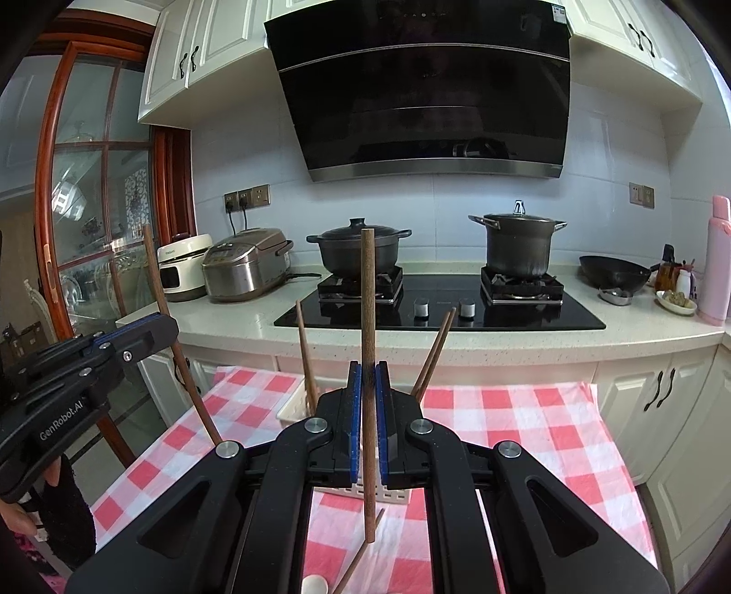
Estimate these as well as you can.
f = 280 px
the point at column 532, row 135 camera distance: 66.4 centimeters
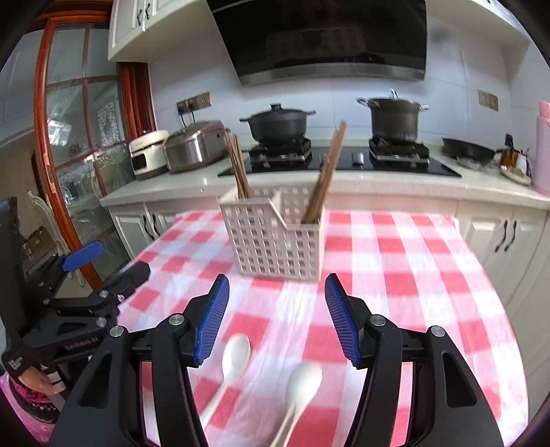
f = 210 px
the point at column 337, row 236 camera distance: 45.2 centimeters
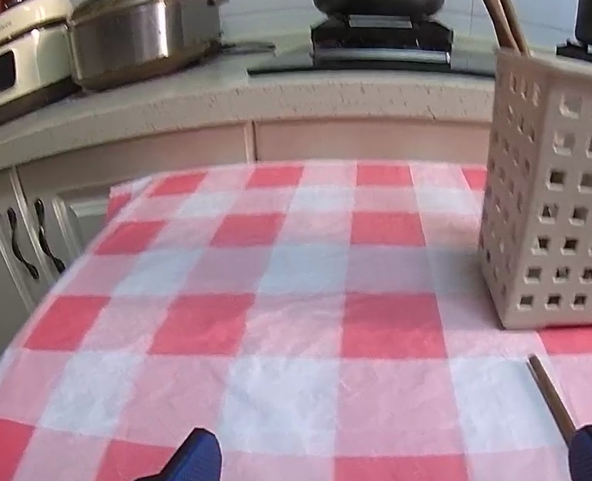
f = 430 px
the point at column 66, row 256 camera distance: 60.1 centimeters
